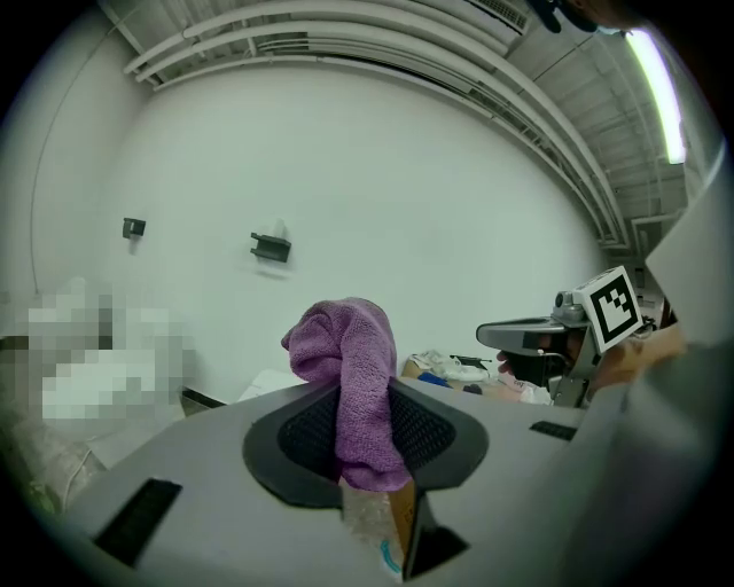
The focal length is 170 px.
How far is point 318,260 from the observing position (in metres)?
0.801

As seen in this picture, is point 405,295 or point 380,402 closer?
point 380,402

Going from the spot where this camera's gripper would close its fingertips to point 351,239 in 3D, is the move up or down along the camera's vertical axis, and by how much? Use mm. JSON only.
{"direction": "up", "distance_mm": 321}

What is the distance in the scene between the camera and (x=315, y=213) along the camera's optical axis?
0.776 meters

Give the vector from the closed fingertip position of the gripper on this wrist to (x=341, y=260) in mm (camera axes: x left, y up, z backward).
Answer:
(127, 214, -705)

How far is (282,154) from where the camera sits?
0.717 metres

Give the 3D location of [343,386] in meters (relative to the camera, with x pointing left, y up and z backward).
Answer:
(0.013, -0.054, -0.093)

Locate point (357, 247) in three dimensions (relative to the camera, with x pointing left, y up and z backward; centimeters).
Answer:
(4.2, 22.9, -81.8)

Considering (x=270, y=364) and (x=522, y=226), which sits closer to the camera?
(x=270, y=364)

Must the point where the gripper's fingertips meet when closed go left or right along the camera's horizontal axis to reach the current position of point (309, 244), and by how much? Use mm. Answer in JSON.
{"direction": "left", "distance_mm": 279}

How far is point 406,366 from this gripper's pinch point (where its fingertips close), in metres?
0.874

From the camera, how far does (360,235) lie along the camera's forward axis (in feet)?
2.674

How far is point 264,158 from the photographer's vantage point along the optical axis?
27.77 inches

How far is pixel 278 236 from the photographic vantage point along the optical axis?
71.5 centimetres

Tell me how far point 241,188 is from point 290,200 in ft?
0.979

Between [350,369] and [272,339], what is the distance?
0.869m

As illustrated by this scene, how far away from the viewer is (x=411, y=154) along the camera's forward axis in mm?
805

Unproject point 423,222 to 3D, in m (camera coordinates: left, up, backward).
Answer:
(-0.304, 0.377, -0.851)

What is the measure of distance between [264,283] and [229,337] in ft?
1.197

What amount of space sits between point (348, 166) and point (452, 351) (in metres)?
1.184

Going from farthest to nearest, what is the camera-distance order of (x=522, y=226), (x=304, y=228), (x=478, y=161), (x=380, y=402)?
(x=522, y=226) > (x=478, y=161) > (x=304, y=228) > (x=380, y=402)

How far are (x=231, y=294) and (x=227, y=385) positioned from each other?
0.560 m

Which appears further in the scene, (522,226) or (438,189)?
(522,226)

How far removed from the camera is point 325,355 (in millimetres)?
104

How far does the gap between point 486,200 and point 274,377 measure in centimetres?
155.5

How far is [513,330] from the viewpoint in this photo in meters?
0.160

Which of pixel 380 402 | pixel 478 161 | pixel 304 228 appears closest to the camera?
pixel 380 402
